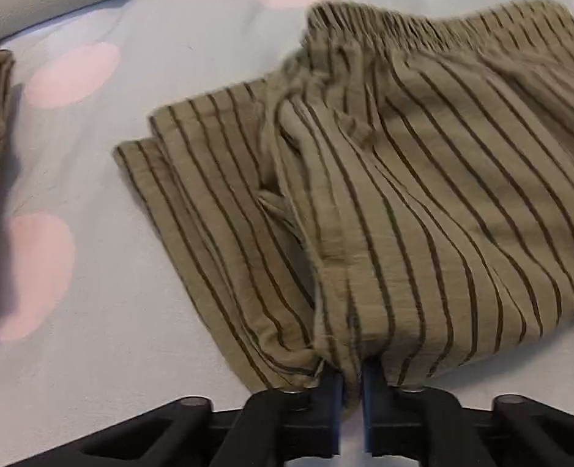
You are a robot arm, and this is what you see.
> Give me the range from the camera to the surface at (177, 87).
The surface at (177, 87) sits about 29.5 centimeters away.
> Let me know the depth of the surface at (179, 190).
About 23.0 centimeters.
> At what distance from the camera does the surface at (135, 270) appear?
I'd estimate 23.2 centimeters.
> The surface at (356, 110) — depth?
Around 22.4 centimeters.
